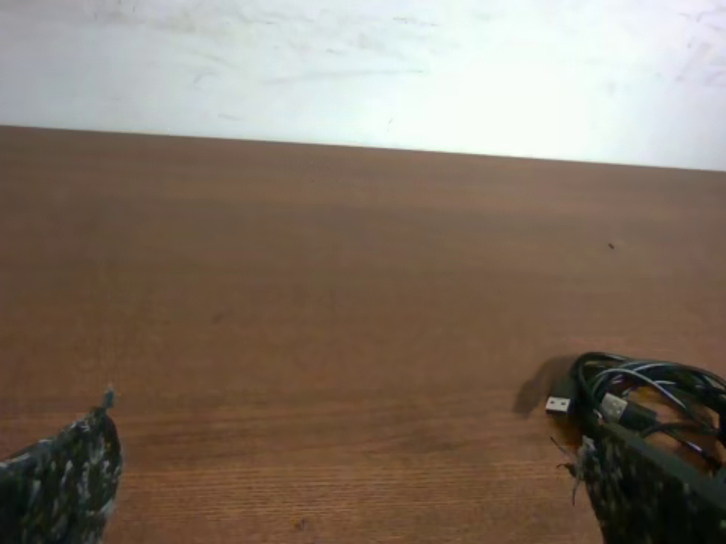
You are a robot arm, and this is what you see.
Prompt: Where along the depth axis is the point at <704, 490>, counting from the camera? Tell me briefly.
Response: The point at <704, 490> has a depth from the camera of 0.069 m.

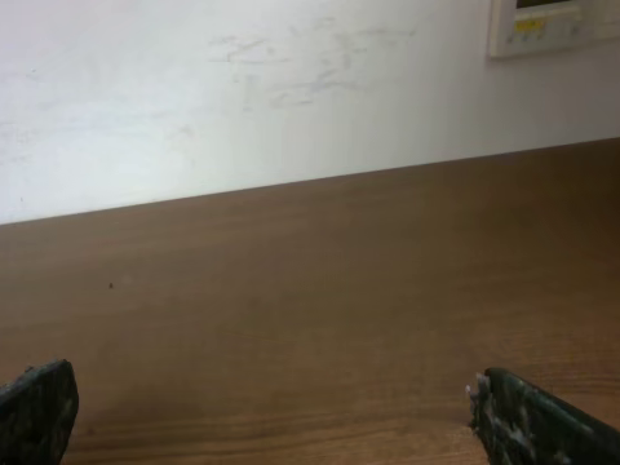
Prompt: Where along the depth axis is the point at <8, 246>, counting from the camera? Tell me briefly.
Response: The point at <8, 246> has a depth from the camera of 0.534 m.

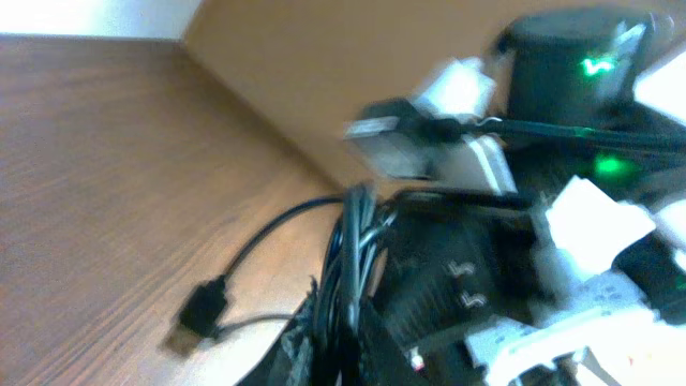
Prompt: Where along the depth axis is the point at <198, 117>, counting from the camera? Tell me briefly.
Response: The point at <198, 117> has a depth from the camera of 0.700 m.

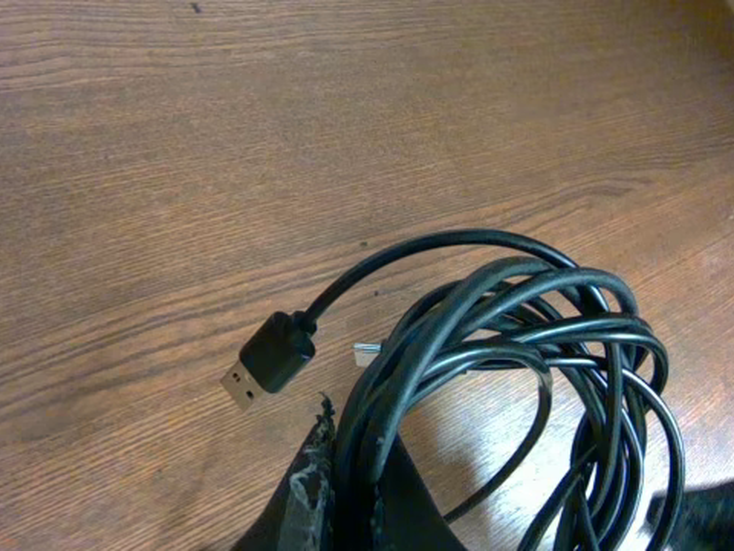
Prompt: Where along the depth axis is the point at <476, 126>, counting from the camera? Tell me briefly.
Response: The point at <476, 126> has a depth from the camera of 0.383 m.

